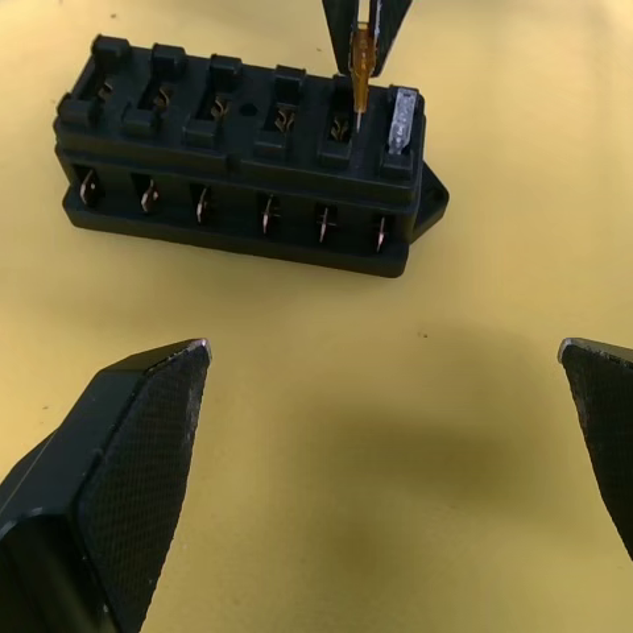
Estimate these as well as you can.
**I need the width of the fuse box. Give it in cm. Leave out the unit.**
5

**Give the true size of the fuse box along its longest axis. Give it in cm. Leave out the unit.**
10

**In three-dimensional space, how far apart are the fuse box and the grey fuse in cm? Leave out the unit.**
4

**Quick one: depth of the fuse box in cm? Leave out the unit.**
12

